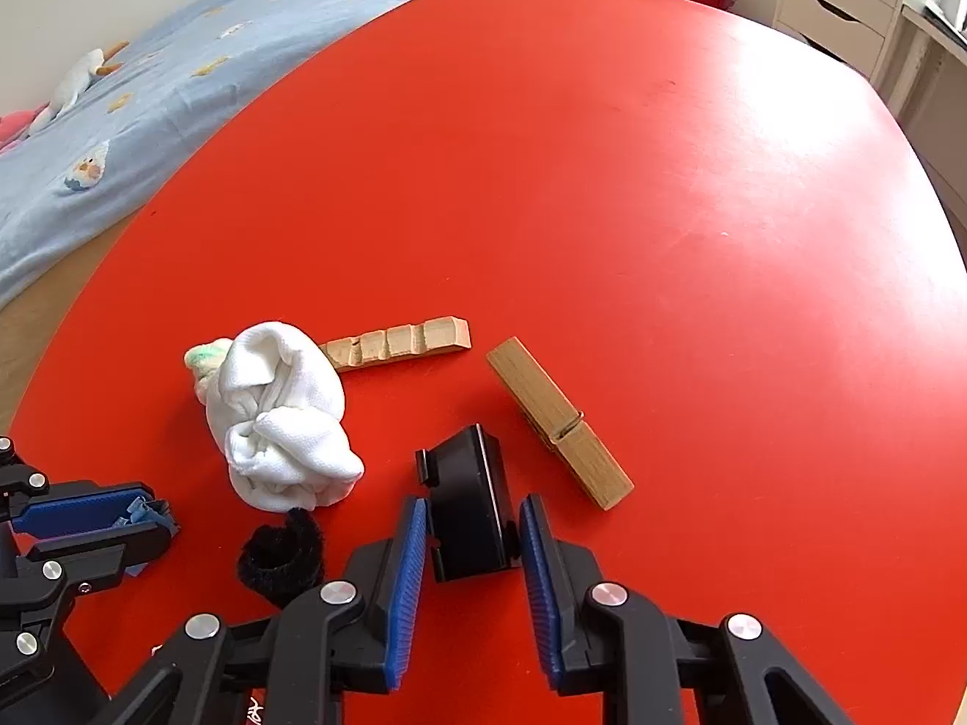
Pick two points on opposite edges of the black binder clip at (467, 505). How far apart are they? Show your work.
Real size: about 4.0 cm
Endpoints: (455, 434), (479, 575)
Size in the image = sqrt((479 - 455)^2 + (575 - 434)^2) = 143 px
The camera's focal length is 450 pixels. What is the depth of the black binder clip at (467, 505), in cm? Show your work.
Depth = focal length * real size / size in the image = 450 * 4.0 / 143 = 12.6 cm
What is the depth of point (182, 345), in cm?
17.1
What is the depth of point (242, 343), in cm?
10.2
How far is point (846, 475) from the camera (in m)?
0.120
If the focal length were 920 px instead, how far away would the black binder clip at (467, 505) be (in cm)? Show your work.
Depth = focal length * real size / size in the image = 920 * 4.0 / 143 = 25.7 cm
